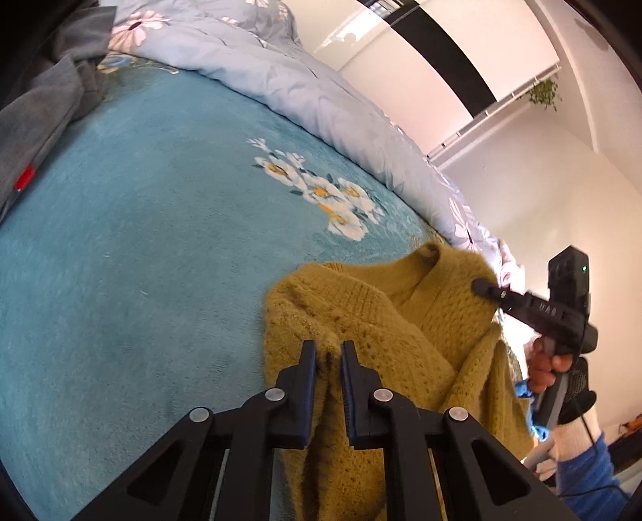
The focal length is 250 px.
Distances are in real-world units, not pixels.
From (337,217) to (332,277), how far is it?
0.14 metres

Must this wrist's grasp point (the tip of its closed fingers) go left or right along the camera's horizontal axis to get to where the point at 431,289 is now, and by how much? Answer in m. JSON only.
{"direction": "right", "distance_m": 0.099}

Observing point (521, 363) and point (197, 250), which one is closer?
point (197, 250)

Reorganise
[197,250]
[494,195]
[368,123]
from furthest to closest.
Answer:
1. [494,195]
2. [368,123]
3. [197,250]

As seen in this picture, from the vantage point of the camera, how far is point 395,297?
0.671 feet

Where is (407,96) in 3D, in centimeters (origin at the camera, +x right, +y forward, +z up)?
(58.2, 128.5, 129.7)

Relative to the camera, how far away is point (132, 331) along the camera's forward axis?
9.9 centimetres

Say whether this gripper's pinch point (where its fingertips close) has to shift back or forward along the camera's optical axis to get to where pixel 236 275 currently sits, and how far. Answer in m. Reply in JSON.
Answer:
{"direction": "forward", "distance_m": 0.032}

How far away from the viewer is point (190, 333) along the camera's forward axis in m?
0.12

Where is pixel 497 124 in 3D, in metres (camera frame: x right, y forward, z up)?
(2.464, 2.294, 2.246)

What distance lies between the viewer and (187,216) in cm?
15.6

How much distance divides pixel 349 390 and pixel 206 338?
9.1 cm

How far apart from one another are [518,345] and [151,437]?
115.5 centimetres

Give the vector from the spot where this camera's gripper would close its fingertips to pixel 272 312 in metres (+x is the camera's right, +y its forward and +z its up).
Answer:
(-0.033, 0.023, 0.015)

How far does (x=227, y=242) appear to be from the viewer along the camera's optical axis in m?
0.17

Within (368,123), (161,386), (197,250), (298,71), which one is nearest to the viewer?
(161,386)

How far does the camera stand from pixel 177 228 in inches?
5.73

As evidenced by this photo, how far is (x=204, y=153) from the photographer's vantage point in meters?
0.20

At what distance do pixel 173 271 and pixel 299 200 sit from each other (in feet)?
0.55

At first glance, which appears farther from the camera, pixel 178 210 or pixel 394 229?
pixel 394 229

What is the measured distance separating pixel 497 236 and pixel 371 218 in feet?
8.38

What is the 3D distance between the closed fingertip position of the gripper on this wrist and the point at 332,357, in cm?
1.4

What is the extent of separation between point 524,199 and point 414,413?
2.98 m

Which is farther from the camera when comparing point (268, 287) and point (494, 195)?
point (494, 195)

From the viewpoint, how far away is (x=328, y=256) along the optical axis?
0.24 metres

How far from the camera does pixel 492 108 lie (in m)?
1.23

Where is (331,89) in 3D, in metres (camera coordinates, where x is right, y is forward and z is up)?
(0.016, 0.454, 0.460)
